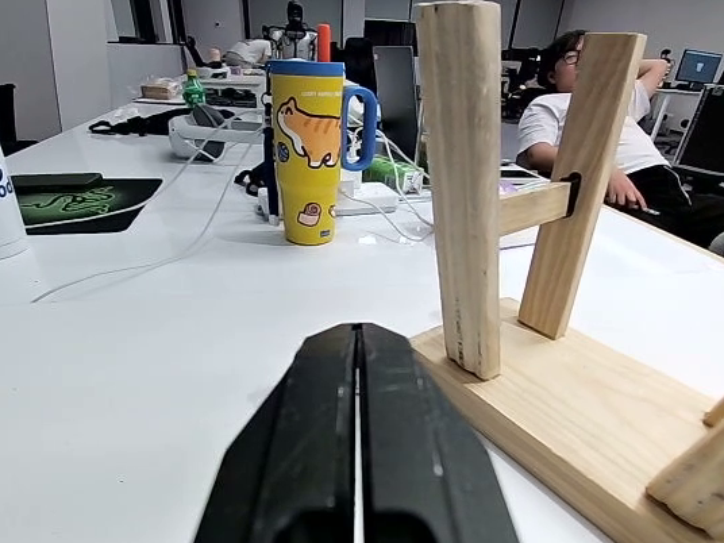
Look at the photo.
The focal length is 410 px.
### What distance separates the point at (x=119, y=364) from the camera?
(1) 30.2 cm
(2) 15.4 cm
(1) 30.2 cm

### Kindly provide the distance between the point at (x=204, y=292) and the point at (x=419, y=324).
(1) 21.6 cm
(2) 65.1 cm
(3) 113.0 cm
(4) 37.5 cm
(1) 21.6 cm

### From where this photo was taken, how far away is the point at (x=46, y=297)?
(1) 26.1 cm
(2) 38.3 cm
(2) 38.3 cm

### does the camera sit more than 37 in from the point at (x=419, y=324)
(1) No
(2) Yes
(1) No

